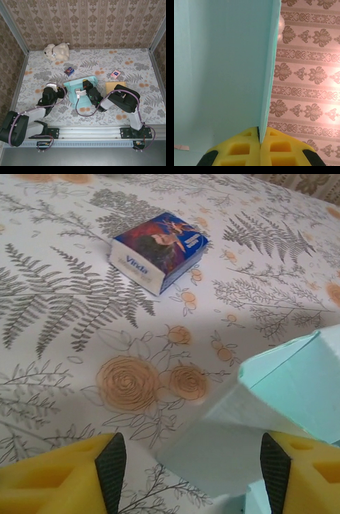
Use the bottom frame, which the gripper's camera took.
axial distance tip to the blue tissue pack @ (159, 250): 16 centimetres
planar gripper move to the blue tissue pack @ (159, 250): left by 3 centimetres and up by 4 centimetres
